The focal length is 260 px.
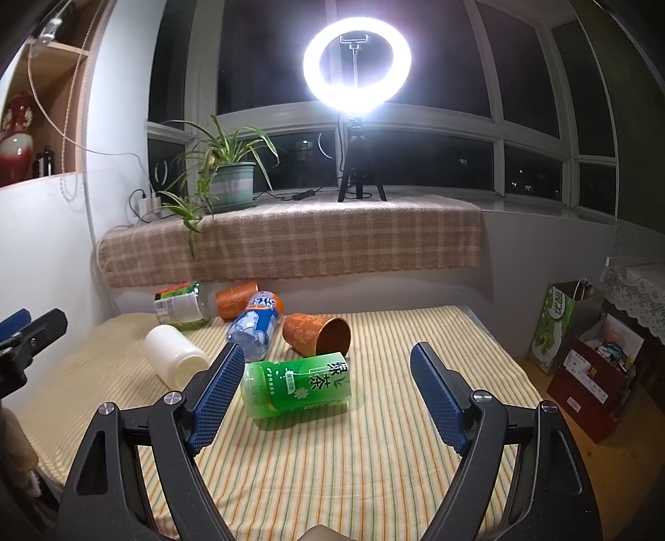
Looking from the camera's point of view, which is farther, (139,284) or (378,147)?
(378,147)

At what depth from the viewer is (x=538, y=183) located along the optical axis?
109.7cm

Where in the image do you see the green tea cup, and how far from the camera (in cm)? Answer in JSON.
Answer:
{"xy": [297, 387], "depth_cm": 24.3}

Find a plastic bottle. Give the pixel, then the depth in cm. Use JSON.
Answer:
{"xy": [179, 308], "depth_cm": 40.7}

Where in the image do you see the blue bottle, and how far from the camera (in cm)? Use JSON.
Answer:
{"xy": [256, 325], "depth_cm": 34.1}

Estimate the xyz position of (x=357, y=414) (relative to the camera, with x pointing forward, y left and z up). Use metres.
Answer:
(0.258, -0.033, -0.155)

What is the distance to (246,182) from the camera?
1.881 ft

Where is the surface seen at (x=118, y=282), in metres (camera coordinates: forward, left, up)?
(0.496, 0.539, -0.015)

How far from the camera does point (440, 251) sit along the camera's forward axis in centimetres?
47.4

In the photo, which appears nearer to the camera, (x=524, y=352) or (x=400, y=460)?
(x=400, y=460)

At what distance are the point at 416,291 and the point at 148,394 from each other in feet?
1.70

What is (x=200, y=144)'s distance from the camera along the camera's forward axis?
1.02 metres

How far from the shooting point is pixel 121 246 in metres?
0.46

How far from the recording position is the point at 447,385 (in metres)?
0.08

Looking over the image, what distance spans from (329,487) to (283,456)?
2.28 inches

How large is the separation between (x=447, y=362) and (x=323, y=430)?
198 mm

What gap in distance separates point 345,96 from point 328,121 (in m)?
0.65

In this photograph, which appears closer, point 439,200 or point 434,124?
point 439,200

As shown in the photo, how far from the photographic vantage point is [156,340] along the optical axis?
0.28 meters

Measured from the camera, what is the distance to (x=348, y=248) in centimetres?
47.4
